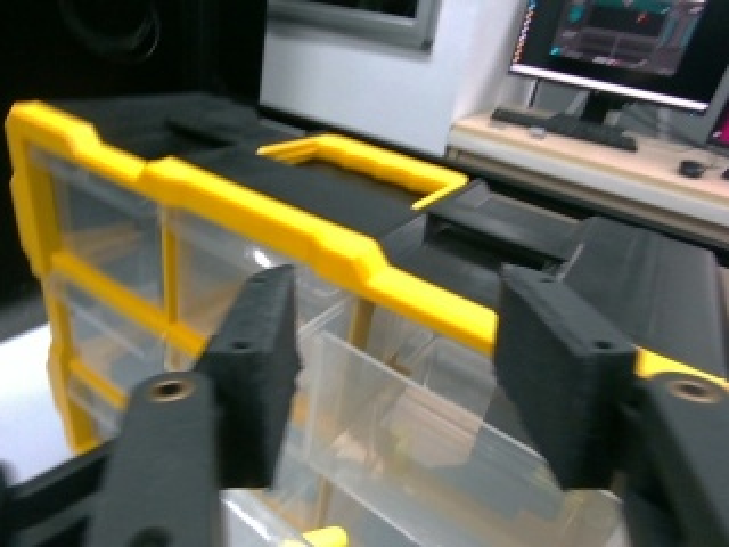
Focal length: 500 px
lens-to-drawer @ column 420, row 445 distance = 0.174 m
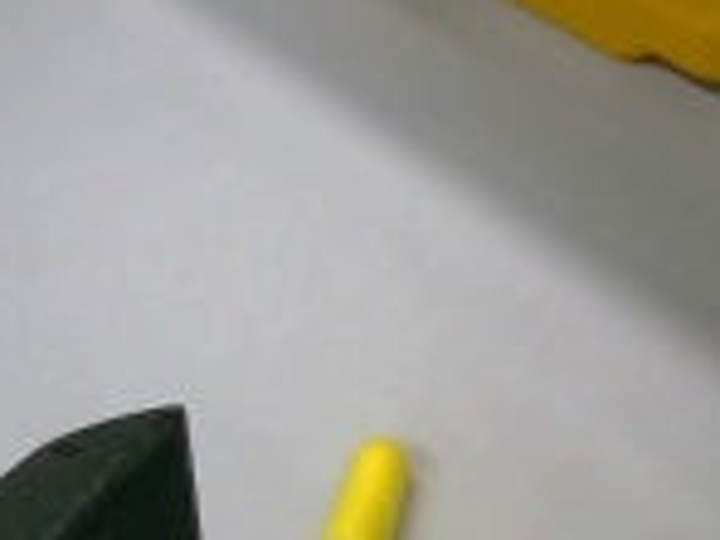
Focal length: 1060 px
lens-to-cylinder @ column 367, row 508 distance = 0.184 m
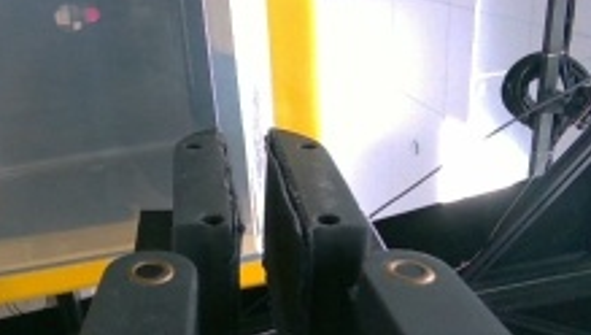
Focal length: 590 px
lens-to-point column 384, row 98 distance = 2.910 m
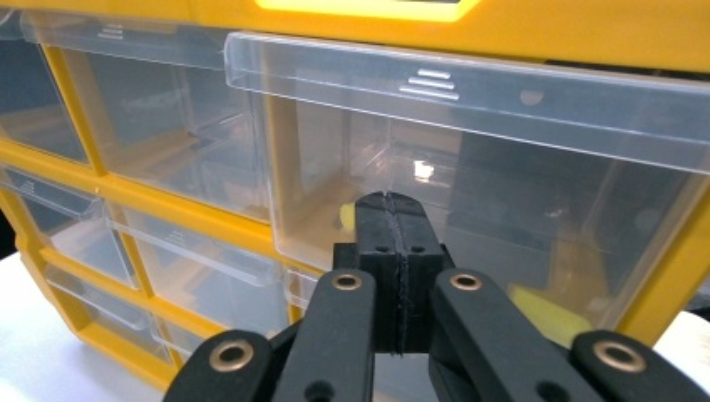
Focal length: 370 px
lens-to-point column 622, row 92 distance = 0.061 m
